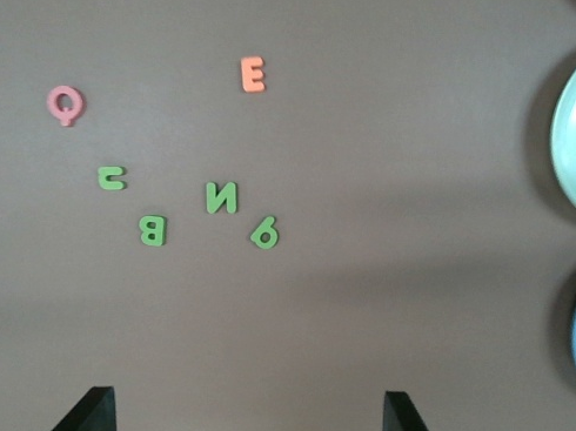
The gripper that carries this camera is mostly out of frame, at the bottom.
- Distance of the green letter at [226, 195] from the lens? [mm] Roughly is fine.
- 465 mm
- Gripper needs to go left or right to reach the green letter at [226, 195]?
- Left
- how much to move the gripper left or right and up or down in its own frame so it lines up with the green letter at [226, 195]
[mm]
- Left: 44 mm and up: 82 mm
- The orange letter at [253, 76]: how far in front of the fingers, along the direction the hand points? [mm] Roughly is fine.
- 299 mm
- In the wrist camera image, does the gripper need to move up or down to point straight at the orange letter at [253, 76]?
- Up
